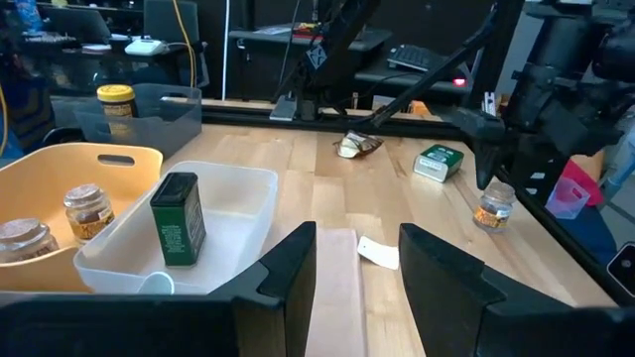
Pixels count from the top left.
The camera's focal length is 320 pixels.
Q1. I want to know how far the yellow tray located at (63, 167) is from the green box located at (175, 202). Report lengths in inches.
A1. 8.5 in

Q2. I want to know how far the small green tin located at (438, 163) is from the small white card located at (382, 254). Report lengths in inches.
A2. 9.3 in

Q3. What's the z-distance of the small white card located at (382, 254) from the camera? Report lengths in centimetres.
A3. 37.8 cm

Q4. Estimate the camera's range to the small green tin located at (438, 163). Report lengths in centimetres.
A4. 54.1 cm

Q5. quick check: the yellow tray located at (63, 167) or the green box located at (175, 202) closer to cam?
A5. The green box

